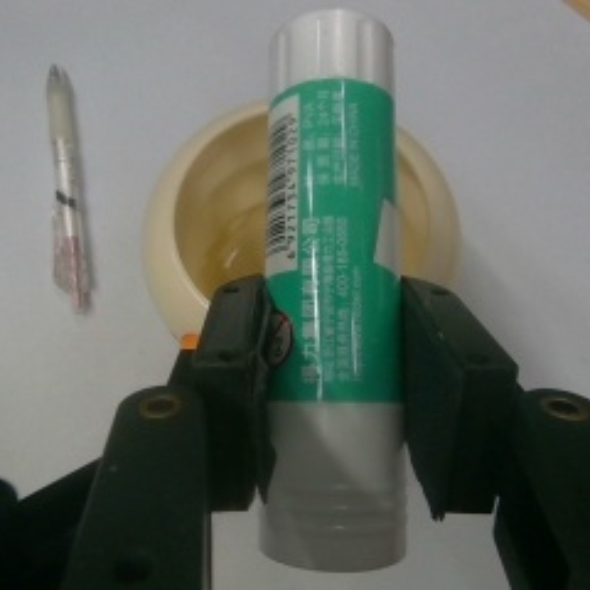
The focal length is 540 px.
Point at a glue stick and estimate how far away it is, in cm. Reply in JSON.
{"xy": [333, 510], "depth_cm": 8.8}
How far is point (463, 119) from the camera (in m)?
0.29
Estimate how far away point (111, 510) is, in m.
0.05
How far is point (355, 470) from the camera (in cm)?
8.8
